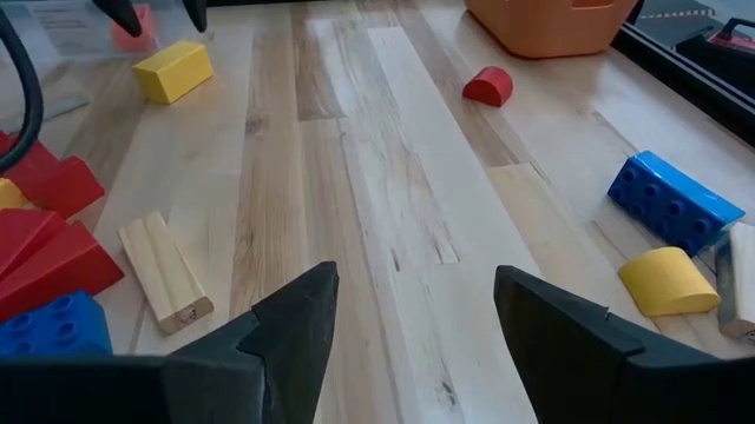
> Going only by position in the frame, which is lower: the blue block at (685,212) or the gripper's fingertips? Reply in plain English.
In the frame, the gripper's fingertips appear lower than the blue block at (685,212).
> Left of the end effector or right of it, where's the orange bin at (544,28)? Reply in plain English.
It's right for the orange bin.
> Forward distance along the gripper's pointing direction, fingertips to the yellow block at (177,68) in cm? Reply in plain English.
26.0 cm or so.
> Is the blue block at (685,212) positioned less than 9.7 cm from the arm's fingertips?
No
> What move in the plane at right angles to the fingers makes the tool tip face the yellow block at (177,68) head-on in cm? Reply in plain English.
About 19.1 cm to the left and 5.8 cm up.
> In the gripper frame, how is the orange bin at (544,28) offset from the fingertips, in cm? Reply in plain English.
Measured from the fingertips in the end effector's frame, the orange bin at (544,28) lies 14.7 cm to the right, 9.5 cm up and 32.0 cm forward.
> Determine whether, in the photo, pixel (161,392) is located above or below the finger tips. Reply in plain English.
In the photo, pixel (161,392) is below the finger tips.
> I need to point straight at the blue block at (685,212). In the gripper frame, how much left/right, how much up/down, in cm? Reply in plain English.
Aligning the claw with the blue block at (685,212) in gripper coordinates takes 16.6 cm to the right and 2.1 cm down.
